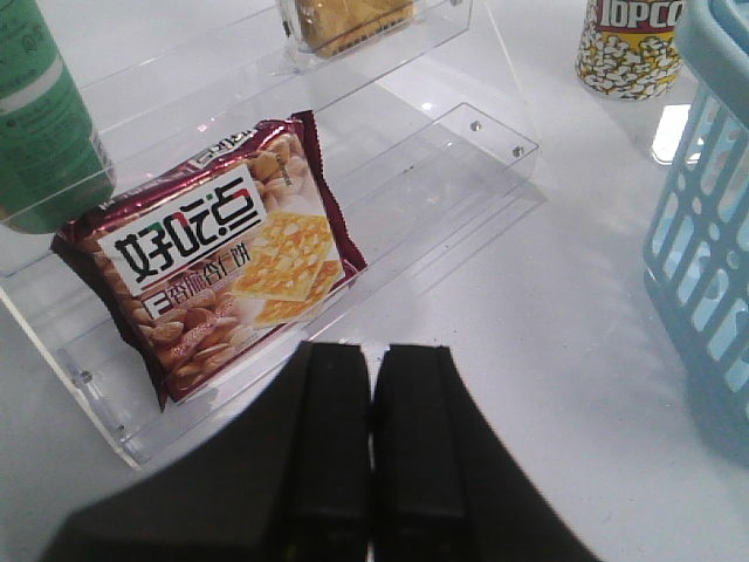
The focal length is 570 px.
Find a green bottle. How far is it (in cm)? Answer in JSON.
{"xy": [55, 178], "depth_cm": 27.9}
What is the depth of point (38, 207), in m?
0.28
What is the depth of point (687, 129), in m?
0.32
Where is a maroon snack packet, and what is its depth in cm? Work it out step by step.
Position in the image: (227, 251)
Edges: (113, 318), (325, 185)
Apparent size = sqrt((325 - 113)^2 + (318 - 185)^2) = 250 px
Physical size ≈ 13.4 cm
Depth = focal length * physical size / apparent size = 570 * 13.4 / 250 = 30.6 cm
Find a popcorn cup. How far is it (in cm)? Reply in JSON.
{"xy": [627, 57], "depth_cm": 48.8}
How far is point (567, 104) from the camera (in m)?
0.52
